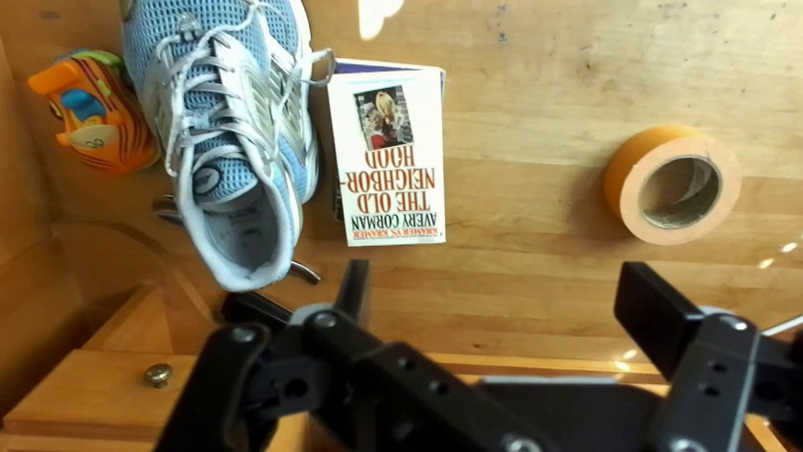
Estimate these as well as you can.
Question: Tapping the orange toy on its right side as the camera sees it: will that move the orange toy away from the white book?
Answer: Yes.

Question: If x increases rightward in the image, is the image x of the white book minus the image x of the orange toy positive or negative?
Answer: Positive.

